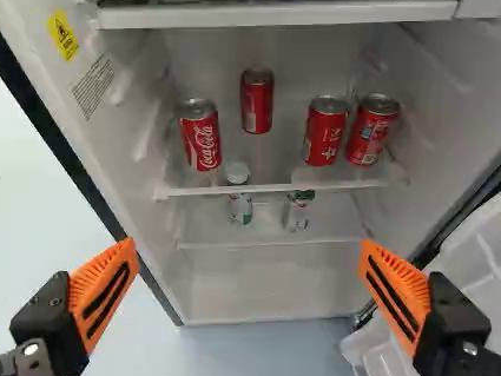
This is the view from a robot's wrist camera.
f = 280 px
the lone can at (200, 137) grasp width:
0.05m.
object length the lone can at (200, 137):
0.11m.
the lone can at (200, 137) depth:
0.41m.
